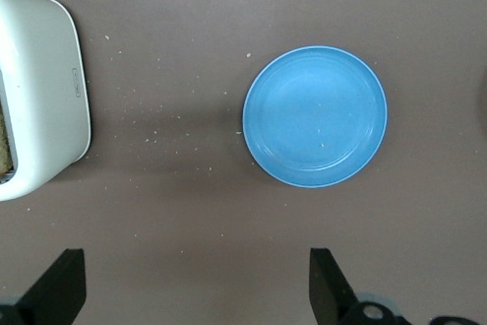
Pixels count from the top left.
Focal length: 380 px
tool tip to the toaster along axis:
8.9 in
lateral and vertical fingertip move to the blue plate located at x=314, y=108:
5.5 in to the right, 1.4 in up
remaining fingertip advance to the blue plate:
14.9 in
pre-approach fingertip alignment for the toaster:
7.6 in to the left, 4.8 in up
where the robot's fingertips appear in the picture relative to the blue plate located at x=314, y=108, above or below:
below
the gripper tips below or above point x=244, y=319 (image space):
above
